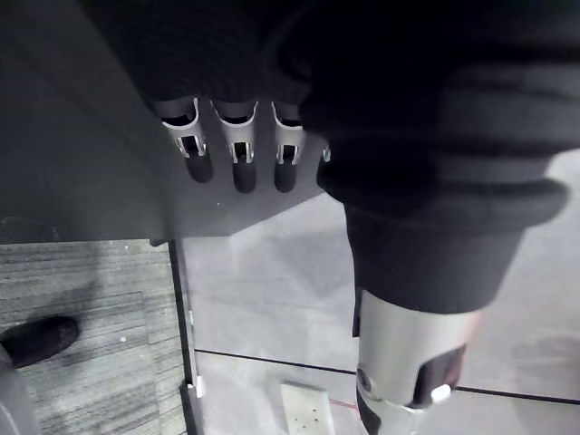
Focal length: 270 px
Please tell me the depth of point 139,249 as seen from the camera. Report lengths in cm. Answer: 72.5 cm
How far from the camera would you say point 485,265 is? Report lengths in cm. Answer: 6.4 cm
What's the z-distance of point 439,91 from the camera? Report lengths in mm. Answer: 43 mm
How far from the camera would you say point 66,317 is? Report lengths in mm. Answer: 582 mm
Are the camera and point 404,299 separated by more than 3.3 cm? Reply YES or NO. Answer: YES
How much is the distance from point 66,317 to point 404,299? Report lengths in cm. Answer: 74.7 cm
